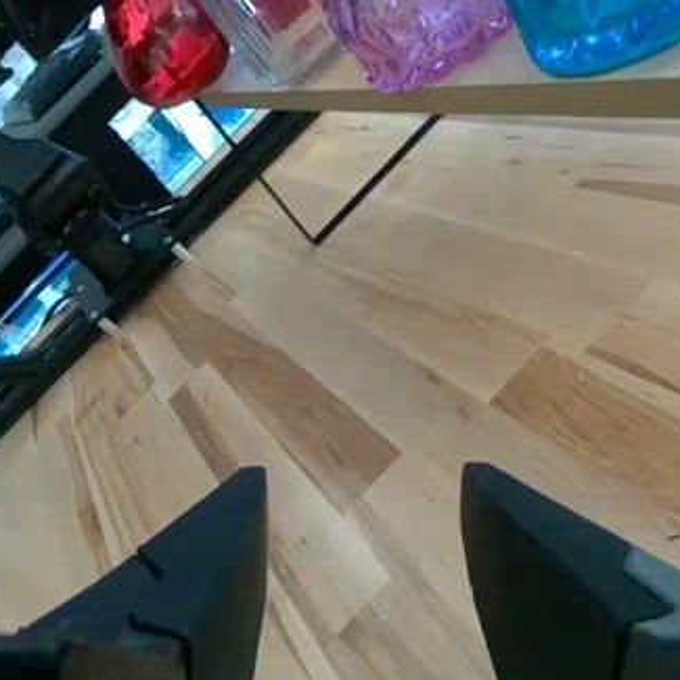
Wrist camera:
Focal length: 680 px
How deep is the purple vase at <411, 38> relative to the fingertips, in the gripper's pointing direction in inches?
5.8
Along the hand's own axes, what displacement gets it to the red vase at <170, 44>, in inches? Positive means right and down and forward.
[-3.4, -3.8, 12.7]
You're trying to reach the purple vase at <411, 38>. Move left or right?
right
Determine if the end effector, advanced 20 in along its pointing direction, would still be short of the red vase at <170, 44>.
no
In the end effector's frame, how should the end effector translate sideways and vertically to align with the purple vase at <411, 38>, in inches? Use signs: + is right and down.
[0.9, -3.2]
